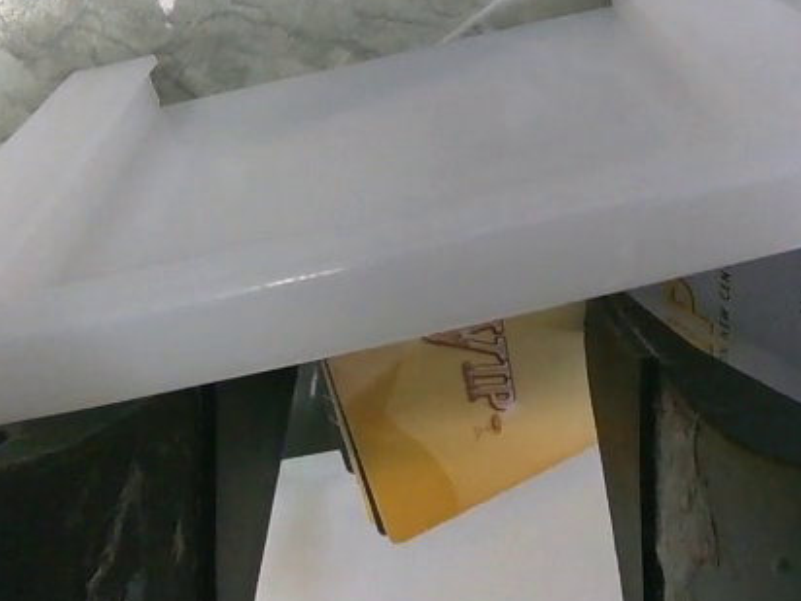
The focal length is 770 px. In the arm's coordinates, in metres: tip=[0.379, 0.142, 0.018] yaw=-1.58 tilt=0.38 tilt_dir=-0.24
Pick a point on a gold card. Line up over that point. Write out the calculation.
Gold card: pixel (461, 413)
Going straight down, the gripper lands at: (453, 256)
Gap right in the image ≈ 0.000 m
Gap up in the image ≈ -0.022 m
Image right, in the arm's axes = (cos(yaw), sin(yaw)) = (cos(-1.58), sin(-1.58)) = (-0.009, -1.000)
Image up, in the arm's axes = (-sin(yaw), cos(yaw)) = (1.000, -0.009)
Move = gap right * image right + gap up * image up = 0.000 * (-0.009, -1.000) + (-0.022) * (1.000, -0.009) = (-0.022, 0.000) m
Goal = tip + move = (0.379, 0.142) + (-0.022, 0.000) = (0.357, 0.142) m
Distance to move = sqrt((-0.022)^2 + 0.000^2) = 0.022 m
Already lined up (within 0.02 m)? 0.022 >= 0.02, so no
